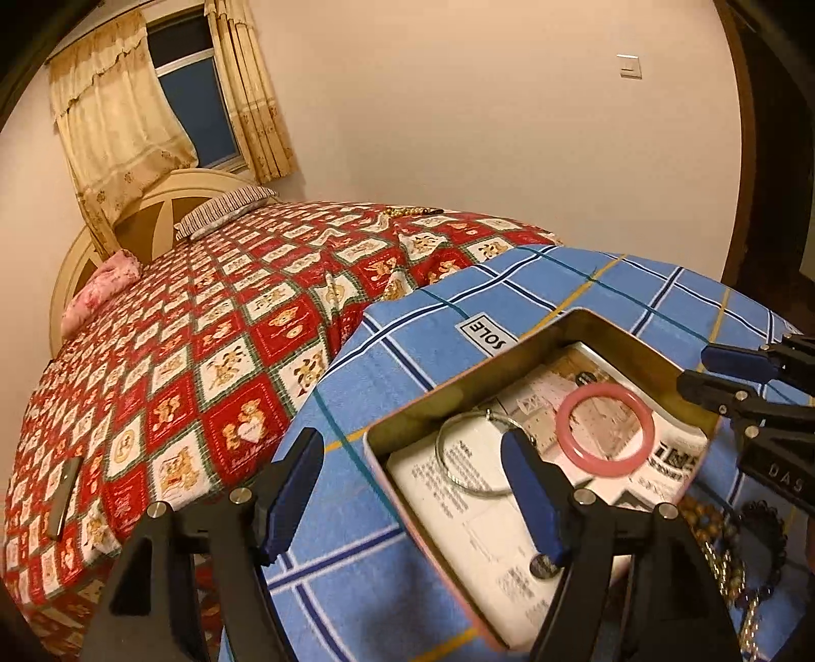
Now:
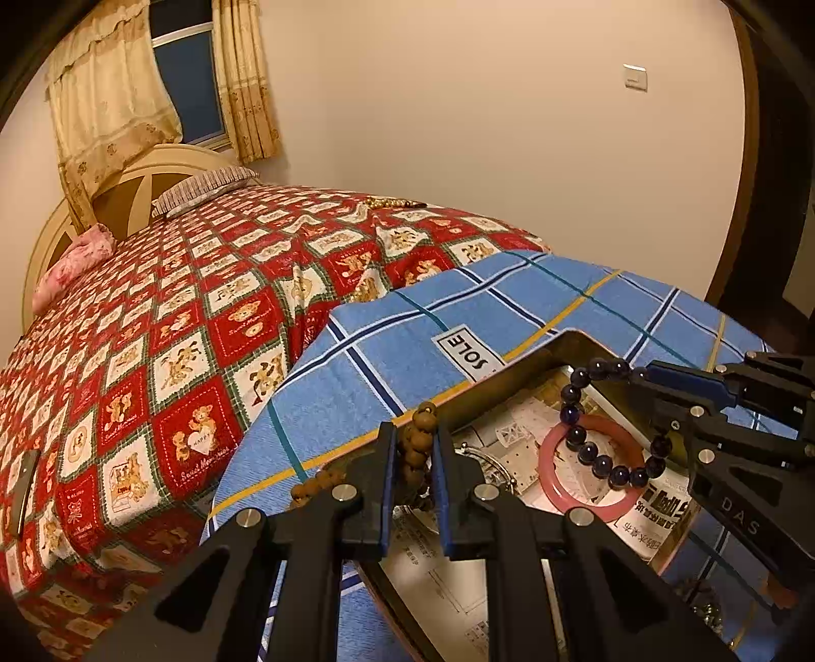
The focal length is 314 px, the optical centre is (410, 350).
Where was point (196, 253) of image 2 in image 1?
[227, 270]
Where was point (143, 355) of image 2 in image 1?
[188, 362]
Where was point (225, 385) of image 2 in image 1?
[271, 381]
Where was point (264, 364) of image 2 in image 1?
[306, 361]
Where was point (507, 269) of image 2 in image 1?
[519, 262]
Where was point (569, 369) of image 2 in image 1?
[581, 345]
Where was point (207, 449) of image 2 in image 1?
[256, 438]
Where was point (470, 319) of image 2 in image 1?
[488, 307]
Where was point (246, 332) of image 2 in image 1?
[287, 335]
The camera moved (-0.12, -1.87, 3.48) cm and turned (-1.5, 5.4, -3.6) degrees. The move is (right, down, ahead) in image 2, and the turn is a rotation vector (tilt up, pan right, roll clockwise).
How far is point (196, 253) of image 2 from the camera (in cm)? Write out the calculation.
In image 1: (227, 270)
Lens distortion: too large to triangulate
Estimated depth: about 58.9 cm
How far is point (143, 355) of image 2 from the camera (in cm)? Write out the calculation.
In image 1: (188, 362)
Lens distortion: too large to triangulate
Estimated depth: about 29.1 cm
